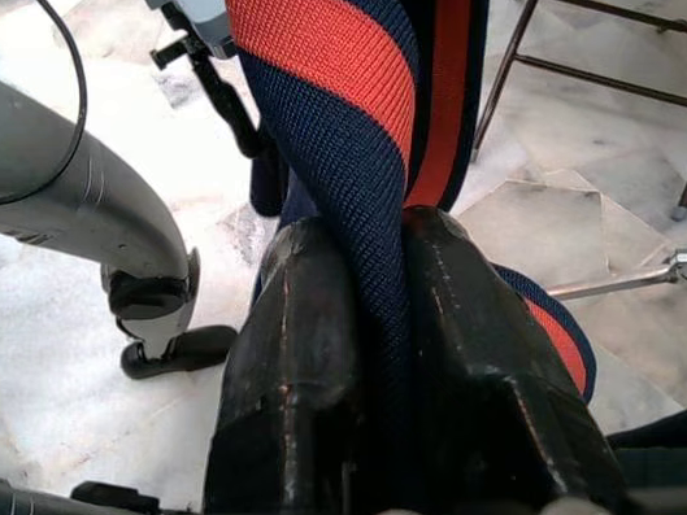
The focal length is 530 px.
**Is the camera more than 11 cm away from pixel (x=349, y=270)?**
no

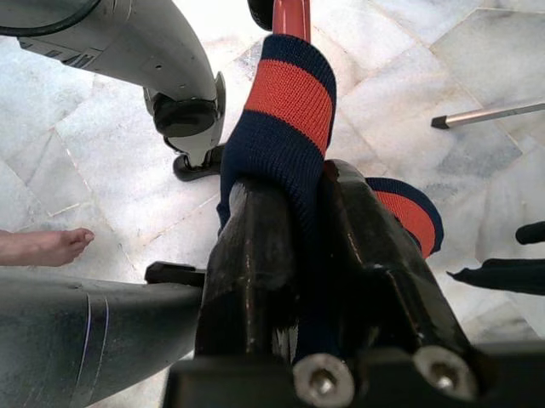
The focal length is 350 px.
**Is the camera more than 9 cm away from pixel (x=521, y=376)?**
no

